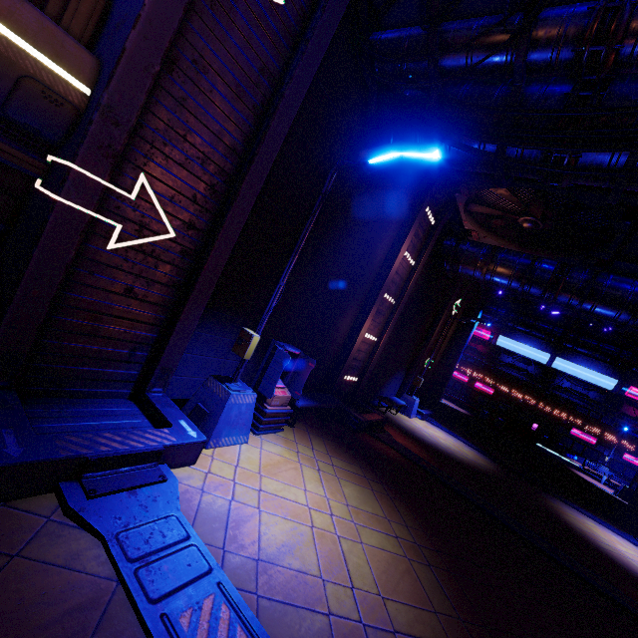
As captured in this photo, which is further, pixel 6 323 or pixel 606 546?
pixel 606 546

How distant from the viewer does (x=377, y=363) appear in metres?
14.4

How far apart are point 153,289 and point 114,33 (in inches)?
130

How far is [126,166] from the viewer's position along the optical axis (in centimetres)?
427

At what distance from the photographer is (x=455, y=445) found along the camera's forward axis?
1537cm

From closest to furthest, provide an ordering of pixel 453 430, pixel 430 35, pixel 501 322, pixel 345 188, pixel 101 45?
1. pixel 101 45
2. pixel 430 35
3. pixel 345 188
4. pixel 453 430
5. pixel 501 322

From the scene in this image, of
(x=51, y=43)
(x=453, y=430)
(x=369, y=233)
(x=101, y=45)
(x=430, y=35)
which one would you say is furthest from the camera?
(x=453, y=430)

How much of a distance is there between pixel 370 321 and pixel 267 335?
4462mm

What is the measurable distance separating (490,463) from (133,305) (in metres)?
16.7

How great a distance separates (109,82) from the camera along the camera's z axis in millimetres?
3668

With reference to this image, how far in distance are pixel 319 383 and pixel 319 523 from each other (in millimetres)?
6038

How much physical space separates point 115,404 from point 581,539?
14.3 m

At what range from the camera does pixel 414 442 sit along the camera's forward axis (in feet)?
40.8

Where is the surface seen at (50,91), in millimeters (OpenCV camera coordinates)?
(-3040, -2577, 3609)

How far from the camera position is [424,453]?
11617mm

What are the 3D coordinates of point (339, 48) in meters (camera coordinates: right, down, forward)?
(0.41, -5.39, 6.35)

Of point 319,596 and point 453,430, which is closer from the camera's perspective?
point 319,596

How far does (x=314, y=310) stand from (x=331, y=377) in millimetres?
3097

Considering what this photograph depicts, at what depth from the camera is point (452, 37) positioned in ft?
18.7

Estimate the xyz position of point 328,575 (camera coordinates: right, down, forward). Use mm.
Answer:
(123, 3341, 4152)

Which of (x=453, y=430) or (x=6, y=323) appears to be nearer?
(x=6, y=323)

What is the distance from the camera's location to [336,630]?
348 cm

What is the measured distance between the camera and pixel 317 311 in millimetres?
9266
